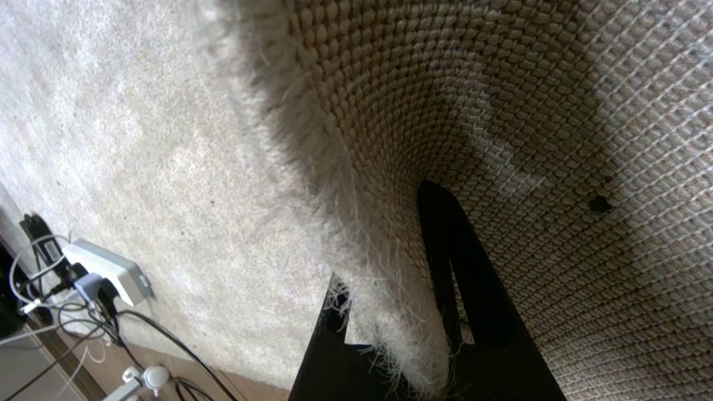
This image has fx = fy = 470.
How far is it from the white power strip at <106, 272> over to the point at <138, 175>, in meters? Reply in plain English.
The straight-line distance between the white power strip at <106, 272> and the point at <138, 175> is 0.24m.
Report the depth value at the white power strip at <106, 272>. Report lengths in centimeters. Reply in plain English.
Relative to the camera, the white power strip at <106, 272> sits at a depth of 64cm.
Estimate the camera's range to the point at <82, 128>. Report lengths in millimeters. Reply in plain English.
The camera is separated from the point at <82, 128> by 502mm.
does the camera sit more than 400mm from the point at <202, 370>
Yes.
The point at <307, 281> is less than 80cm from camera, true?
Yes.
